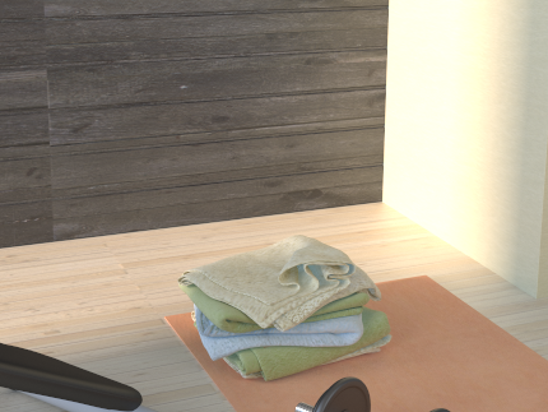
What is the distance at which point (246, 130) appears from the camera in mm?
3402

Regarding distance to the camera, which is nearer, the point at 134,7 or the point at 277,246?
the point at 277,246

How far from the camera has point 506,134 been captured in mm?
2912

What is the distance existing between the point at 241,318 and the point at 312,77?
1.19 metres

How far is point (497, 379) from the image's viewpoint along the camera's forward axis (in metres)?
2.44

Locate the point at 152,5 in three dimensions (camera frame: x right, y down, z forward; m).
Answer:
(-0.34, -0.56, 3.19)

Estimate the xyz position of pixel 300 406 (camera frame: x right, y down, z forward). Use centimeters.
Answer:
(5, 37, 212)

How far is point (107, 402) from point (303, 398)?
48 centimetres

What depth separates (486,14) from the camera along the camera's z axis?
9.63 feet

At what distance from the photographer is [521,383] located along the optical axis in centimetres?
242

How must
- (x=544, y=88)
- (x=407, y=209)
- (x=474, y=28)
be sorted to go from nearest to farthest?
(x=544, y=88)
(x=474, y=28)
(x=407, y=209)

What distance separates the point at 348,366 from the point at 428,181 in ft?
3.22

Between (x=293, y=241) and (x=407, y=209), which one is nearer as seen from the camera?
(x=293, y=241)

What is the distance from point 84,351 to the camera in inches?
102

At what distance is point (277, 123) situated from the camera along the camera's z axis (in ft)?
11.3

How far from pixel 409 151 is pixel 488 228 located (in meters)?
0.48

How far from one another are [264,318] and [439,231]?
1.04 m

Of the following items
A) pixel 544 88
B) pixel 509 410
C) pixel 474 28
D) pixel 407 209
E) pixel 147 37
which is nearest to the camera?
pixel 509 410

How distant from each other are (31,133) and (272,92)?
0.71 metres

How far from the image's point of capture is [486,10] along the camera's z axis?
293cm

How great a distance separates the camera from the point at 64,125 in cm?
320

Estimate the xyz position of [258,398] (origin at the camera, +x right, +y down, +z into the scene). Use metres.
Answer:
(-0.03, 0.39, 2.37)

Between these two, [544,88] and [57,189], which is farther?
[57,189]
